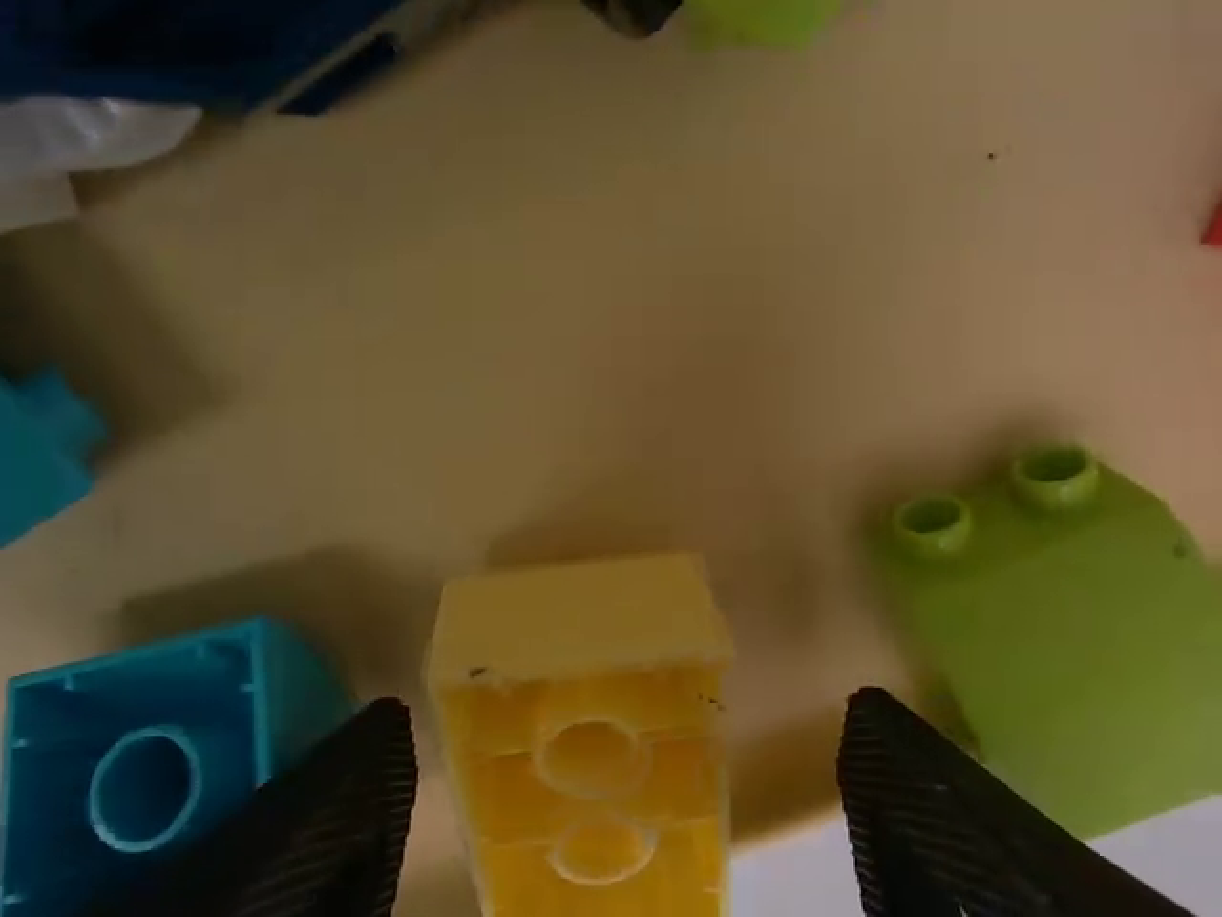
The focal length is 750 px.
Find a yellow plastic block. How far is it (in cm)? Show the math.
Position in the image: (594, 763)
Edge pixels: (442, 735), (720, 735)
Size in the image = 720 - 442 = 278 px
True size ≈ 3.2 cm
Distance from the camera = focal length · true size / size in the image = 750 · 3.2 / 278 = 8.6 cm
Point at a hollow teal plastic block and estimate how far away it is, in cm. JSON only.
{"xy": [144, 784], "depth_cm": 8.2}
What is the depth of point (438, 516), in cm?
9.7
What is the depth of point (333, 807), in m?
0.069
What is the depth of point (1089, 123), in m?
0.083
